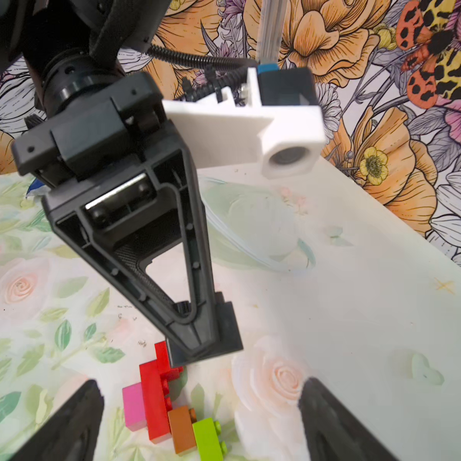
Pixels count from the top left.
### What's the straight-line gap from fingertip to the pink brick at column 134, row 410? No need to be exact.
19 cm.

